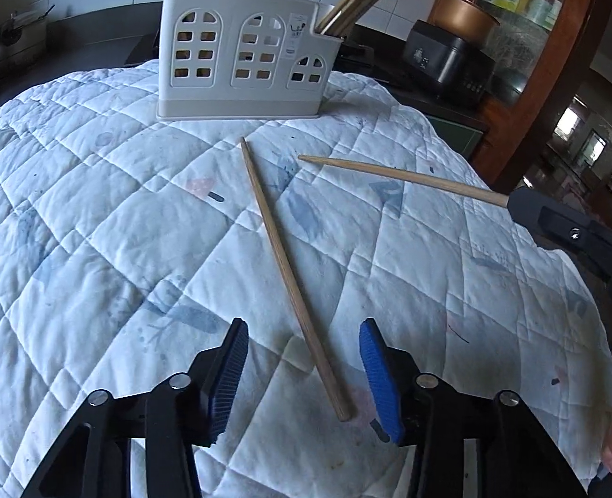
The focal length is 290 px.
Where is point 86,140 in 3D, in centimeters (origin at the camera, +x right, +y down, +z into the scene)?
(-21.3, -10.6, 20.6)

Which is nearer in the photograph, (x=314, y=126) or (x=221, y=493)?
(x=221, y=493)

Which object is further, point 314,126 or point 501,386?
point 314,126

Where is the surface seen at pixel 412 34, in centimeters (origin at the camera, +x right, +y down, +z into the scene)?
(37.3, -75.2, 75.6)

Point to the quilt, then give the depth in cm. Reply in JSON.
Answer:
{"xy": [89, 230], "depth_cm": 14.9}

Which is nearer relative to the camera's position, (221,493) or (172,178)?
(221,493)

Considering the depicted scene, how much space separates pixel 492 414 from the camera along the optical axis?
0.061 meters

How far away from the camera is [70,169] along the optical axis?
0.178 meters

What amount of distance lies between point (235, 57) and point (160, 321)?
241mm

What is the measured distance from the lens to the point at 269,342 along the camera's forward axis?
14.0 centimetres

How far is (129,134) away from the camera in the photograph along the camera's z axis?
22.4 cm

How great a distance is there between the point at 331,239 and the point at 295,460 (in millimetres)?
140

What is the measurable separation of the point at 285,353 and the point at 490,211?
0.301 m

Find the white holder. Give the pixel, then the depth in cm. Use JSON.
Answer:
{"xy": [245, 50], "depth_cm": 22.6}

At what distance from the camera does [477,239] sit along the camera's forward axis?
25.3cm

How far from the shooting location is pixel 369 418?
0.125 m

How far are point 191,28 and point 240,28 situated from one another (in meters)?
0.046

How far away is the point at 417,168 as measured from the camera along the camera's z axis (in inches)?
12.31

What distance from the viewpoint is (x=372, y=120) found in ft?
1.225
